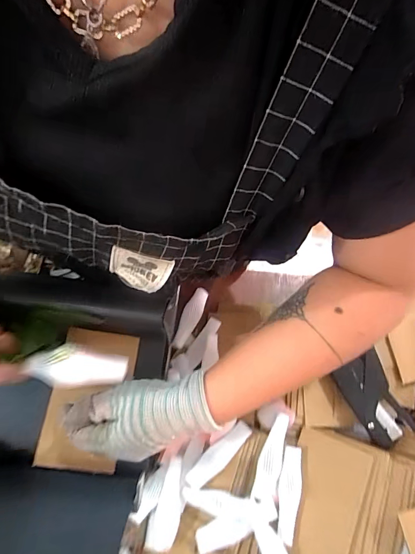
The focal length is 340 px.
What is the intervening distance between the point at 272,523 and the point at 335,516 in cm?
6.6

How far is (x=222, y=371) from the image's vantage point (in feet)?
0.95

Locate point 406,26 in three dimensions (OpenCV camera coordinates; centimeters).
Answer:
(8.3, -10.4, 14.3)

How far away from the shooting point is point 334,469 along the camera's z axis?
0.38m

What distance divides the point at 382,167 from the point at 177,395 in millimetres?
220

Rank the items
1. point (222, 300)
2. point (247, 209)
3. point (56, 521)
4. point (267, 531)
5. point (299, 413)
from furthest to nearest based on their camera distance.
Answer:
1. point (222, 300)
2. point (299, 413)
3. point (267, 531)
4. point (56, 521)
5. point (247, 209)

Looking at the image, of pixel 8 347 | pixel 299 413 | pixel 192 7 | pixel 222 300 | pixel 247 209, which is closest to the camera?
pixel 192 7

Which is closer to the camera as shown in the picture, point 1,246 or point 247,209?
point 247,209

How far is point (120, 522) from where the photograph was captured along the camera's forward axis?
0.25 meters

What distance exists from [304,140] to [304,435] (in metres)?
0.35

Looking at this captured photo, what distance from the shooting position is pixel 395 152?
0.19 meters

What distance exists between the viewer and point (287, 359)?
28.1 cm

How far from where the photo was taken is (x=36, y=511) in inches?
10.13

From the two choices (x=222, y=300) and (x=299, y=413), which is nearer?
(x=299, y=413)

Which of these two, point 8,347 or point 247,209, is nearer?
point 247,209

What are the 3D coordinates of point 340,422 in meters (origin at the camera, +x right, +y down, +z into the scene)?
(0.157, 0.171, 0.404)

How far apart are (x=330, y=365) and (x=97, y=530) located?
0.694 ft

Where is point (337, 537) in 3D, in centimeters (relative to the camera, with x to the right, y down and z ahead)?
(13.1, 26.2, 34.5)

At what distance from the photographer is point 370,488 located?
34.9cm

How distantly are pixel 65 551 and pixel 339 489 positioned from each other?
27.6 centimetres

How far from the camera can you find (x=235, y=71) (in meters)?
0.16

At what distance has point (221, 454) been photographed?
1.303 feet

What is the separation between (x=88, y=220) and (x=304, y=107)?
0.13 m
